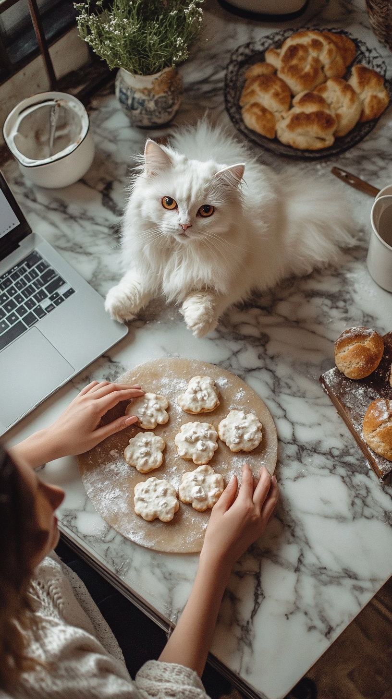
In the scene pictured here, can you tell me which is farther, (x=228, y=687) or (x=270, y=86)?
(x=270, y=86)

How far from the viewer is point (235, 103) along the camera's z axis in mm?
1163

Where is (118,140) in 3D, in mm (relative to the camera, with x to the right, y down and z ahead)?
(-191, -519, 1193)

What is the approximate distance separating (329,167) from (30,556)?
1.03 m

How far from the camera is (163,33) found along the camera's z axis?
3.18ft

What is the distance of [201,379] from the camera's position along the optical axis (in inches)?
36.9

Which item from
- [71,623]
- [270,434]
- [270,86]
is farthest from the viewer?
[270,86]

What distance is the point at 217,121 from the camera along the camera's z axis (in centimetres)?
120

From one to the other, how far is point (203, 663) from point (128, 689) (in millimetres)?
161

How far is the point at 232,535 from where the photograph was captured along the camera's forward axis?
0.80 metres

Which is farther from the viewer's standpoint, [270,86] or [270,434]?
[270,86]

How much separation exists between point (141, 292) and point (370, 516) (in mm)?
613

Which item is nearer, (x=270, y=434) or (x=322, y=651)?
(x=322, y=651)

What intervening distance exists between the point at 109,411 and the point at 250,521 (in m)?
0.33

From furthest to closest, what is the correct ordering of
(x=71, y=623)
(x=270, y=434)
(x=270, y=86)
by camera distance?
1. (x=270, y=86)
2. (x=270, y=434)
3. (x=71, y=623)

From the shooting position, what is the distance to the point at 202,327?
3.09 feet

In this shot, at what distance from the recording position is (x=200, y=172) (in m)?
0.82

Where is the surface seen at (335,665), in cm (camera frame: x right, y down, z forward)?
(36, 82, 125)

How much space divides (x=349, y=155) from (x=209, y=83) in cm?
42

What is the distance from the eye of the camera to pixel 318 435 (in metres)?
0.94

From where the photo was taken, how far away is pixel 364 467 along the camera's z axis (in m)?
0.91

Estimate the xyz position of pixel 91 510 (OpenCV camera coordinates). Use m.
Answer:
(-0.19, 0.29, 0.87)

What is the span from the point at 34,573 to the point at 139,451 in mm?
254
